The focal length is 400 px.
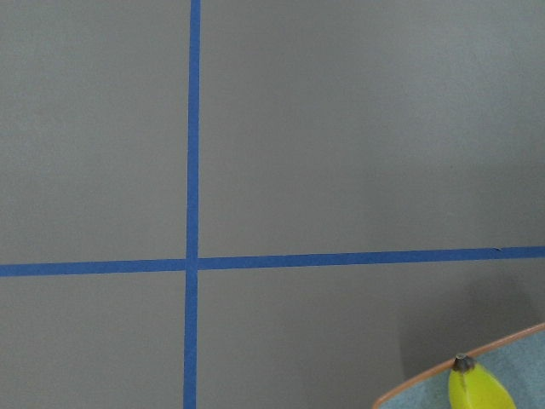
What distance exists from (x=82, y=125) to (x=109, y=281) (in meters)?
0.148

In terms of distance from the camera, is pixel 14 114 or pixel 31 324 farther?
pixel 14 114

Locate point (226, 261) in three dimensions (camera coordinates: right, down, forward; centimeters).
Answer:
(-4.0, 4.7, 34.0)

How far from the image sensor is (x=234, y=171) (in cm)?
36.0

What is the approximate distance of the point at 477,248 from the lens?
0.350m

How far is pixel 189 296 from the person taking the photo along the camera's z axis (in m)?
0.332

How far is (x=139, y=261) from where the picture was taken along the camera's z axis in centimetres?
33.7

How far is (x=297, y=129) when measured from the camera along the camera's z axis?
0.373m

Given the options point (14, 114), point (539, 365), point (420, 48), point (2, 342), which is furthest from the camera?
point (420, 48)

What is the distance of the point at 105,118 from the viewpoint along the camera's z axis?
0.369m

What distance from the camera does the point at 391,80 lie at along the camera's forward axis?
389 millimetres

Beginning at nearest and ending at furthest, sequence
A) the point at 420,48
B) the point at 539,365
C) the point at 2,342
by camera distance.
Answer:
the point at 539,365 → the point at 2,342 → the point at 420,48

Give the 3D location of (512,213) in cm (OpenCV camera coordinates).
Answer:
(21.8, 0.7, 35.9)

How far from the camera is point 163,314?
328mm

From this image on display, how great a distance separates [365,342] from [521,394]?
112mm

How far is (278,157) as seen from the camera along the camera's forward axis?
36.5 cm

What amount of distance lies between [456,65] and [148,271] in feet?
1.165

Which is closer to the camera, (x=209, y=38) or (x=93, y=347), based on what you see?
(x=93, y=347)

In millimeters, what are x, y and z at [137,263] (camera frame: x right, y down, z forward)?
(-115, 49, 337)

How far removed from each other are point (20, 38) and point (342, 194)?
13.75 inches

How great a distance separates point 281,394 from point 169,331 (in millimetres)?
104

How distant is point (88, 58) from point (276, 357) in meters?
0.329

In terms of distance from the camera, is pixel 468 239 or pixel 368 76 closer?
pixel 468 239
